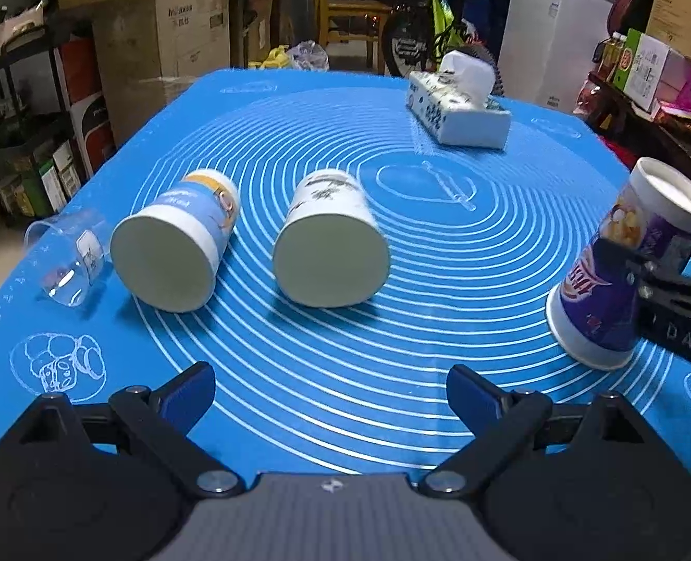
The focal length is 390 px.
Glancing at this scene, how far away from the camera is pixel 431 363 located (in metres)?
0.219

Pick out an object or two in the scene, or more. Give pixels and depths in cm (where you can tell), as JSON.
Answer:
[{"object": "blue-and-white cup", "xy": [176, 253], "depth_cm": 20.0}, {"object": "white cup", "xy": [330, 248], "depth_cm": 21.4}, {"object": "tissue box", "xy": [458, 112], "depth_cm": 38.8}, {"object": "clear plastic cup", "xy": [67, 258]}]

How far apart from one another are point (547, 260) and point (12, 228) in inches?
55.57

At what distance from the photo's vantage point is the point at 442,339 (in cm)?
23.0

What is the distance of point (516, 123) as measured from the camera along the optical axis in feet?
1.658

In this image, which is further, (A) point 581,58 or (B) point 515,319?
(A) point 581,58

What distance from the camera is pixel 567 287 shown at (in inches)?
9.19

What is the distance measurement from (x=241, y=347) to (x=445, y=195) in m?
0.229

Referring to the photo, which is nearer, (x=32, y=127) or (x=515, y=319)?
(x=515, y=319)

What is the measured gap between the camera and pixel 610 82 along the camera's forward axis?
917 millimetres

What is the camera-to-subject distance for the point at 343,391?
0.203 meters

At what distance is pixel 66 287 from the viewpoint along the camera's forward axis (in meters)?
0.221

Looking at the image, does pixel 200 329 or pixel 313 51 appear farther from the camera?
pixel 313 51

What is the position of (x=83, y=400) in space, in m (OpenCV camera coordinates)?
(-0.149, 0.070, 0.177)

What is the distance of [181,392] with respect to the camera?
0.107 meters

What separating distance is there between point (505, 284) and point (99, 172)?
0.402 meters

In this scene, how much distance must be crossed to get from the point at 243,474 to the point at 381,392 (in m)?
0.084

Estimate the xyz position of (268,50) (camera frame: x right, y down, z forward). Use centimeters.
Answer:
(-35.1, -107.1, 156.0)
